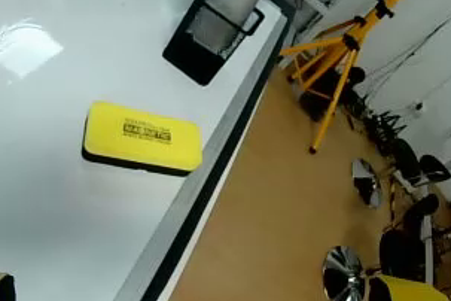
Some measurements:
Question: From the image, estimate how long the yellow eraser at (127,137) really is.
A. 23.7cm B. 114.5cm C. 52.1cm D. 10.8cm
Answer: D

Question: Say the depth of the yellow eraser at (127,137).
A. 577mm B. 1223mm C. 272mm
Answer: C

